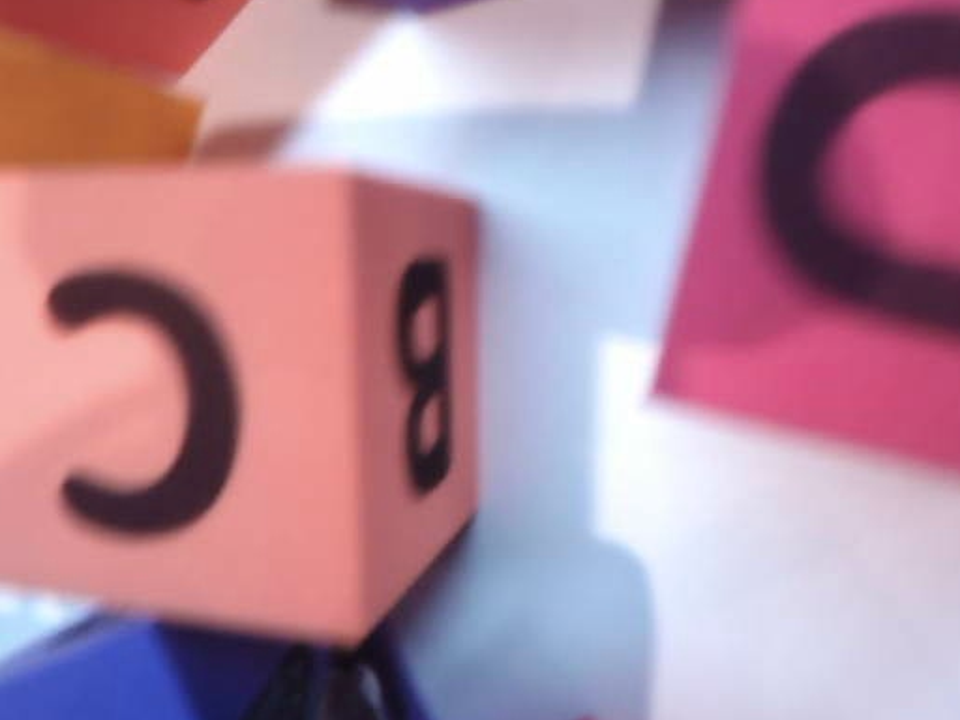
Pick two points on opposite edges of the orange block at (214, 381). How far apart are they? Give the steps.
Physical span ≈ 4.9 cm
Opposite edges: (212, 624), (216, 168)
Apparent span = √((216 - 212)² + (624 - 168)²) = 456 px
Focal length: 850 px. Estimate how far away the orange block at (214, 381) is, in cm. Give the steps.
Depth = focal length × physical span / apparent span = 850 × 4.9 / 456 = 9.1 cm
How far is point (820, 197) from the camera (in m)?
0.07
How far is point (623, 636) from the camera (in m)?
0.13
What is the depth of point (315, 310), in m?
0.09
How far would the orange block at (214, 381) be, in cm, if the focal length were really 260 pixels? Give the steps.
Depth = focal length × physical span / apparent span = 260 × 4.9 / 456 = 2.8 cm
